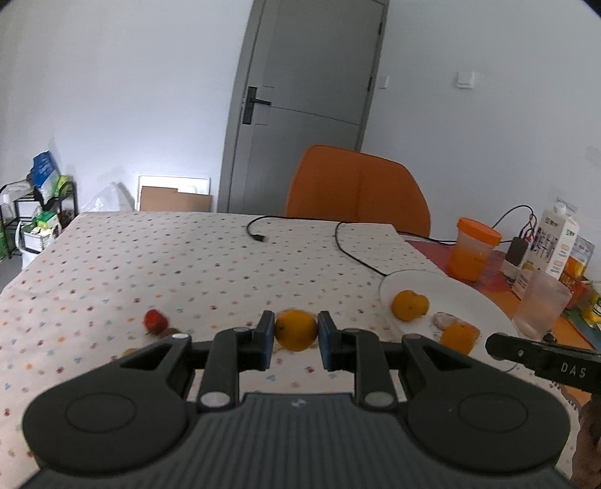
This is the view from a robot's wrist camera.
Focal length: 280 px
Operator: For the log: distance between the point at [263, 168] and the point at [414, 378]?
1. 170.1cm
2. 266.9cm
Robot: 1
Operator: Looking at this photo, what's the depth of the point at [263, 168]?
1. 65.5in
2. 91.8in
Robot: 1
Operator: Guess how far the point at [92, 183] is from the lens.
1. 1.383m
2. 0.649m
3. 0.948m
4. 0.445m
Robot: 1
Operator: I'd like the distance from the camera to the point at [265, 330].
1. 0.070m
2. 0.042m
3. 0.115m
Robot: 3
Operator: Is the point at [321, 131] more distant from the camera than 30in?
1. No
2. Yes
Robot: 2
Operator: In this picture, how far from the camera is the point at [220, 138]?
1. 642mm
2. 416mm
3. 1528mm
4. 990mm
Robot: 3
